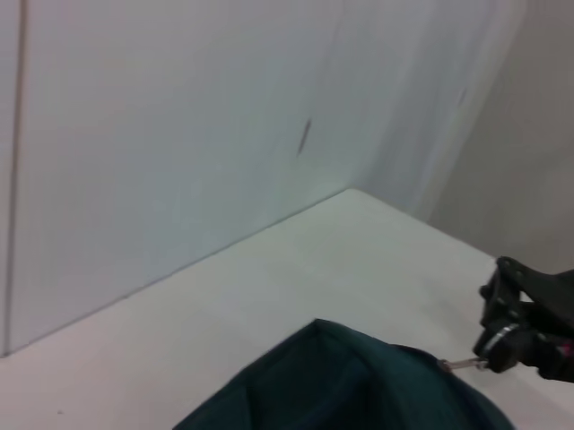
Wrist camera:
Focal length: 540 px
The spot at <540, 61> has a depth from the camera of 1.419 m.
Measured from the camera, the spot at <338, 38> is 0.611 m away.
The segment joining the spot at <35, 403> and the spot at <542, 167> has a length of 1.442 m.
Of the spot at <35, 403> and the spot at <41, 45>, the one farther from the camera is the spot at <35, 403>.
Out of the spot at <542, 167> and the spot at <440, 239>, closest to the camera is the spot at <440, 239>.
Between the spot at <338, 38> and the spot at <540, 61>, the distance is 1.027 m.
